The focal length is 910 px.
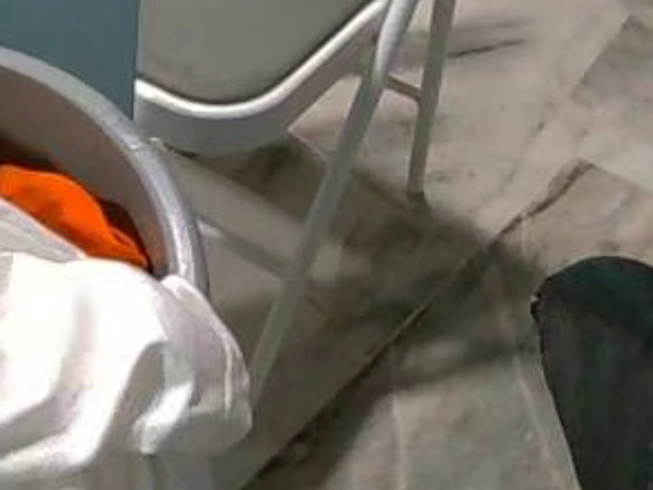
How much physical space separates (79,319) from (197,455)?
0.196 ft

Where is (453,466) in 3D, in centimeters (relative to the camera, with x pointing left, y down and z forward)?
(-12.5, 22.6, 94.5)

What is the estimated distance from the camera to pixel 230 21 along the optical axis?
2.413ft

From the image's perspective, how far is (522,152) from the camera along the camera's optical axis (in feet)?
3.993

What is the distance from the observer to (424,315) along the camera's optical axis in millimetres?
1046

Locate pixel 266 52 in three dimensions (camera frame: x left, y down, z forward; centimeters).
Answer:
(4.9, -15.3, 71.5)

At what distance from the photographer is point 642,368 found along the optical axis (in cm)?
8.7

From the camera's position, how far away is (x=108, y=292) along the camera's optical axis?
286mm

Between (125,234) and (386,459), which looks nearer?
(125,234)

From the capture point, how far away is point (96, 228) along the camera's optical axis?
0.382m

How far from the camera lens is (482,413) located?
0.981 meters

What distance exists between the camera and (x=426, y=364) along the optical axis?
1010mm

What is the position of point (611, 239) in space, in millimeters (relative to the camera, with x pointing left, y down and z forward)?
(-336, -6, 1140)

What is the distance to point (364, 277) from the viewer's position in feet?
3.510

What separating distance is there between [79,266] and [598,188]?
989mm

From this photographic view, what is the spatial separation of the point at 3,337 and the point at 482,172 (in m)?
0.980

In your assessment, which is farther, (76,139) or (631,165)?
(631,165)

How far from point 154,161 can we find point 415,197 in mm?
791

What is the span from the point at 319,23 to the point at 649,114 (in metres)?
0.692

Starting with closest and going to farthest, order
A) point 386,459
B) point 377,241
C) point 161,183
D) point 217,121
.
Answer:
1. point 161,183
2. point 217,121
3. point 386,459
4. point 377,241

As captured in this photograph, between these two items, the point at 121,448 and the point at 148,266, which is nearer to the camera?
the point at 121,448

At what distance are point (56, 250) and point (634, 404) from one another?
0.269 m

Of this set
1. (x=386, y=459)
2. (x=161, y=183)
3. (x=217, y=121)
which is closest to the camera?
(x=161, y=183)
